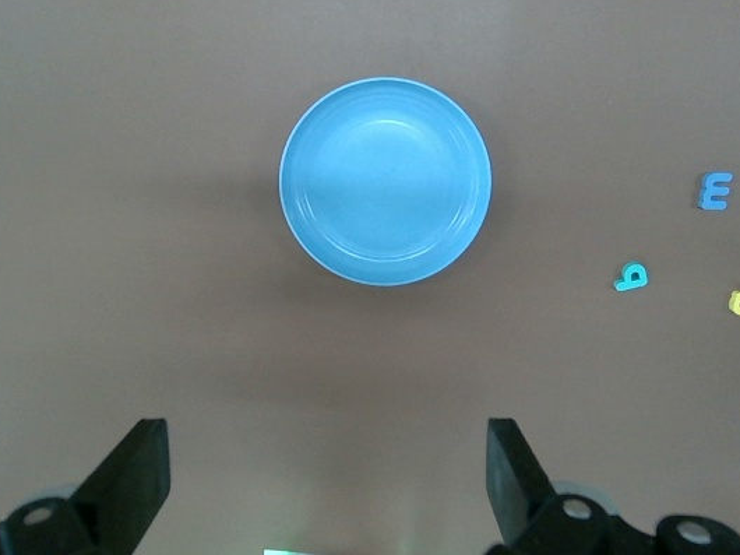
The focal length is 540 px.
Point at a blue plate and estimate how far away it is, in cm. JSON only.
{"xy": [384, 183], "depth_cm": 52.2}
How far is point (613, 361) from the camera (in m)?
0.571
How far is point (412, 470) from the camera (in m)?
0.609
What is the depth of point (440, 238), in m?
0.528
